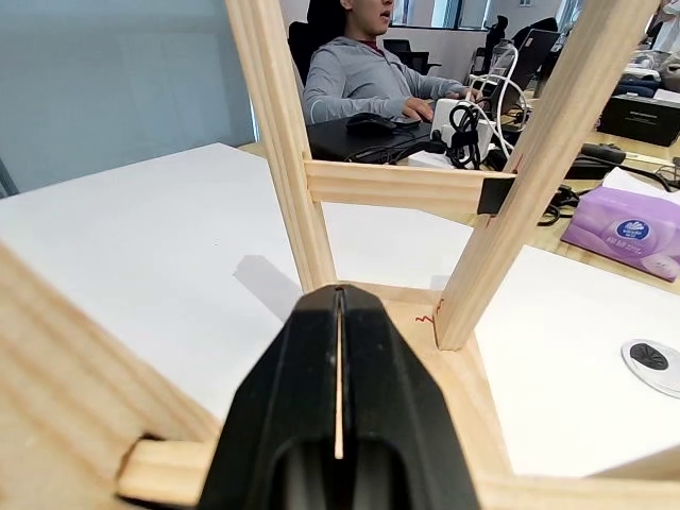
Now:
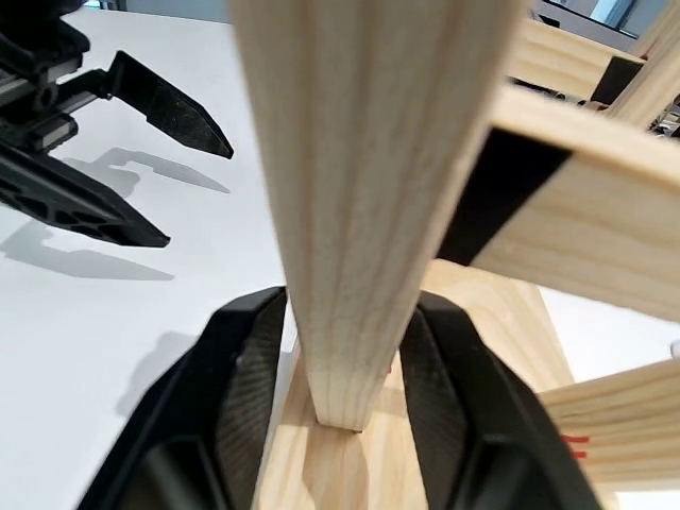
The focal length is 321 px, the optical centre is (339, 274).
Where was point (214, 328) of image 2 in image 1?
on the gripper
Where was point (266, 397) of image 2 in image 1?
on the gripper
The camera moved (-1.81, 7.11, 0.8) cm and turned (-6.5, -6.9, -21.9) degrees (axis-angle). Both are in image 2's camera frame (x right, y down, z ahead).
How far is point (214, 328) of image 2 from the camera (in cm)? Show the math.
Same point in image 1: it moves with the camera, so can't triangulate
Depth: about 7.0 cm
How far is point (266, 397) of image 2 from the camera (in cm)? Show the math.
Same point in image 1: it moves with the camera, so can't triangulate
Depth: about 8.1 cm
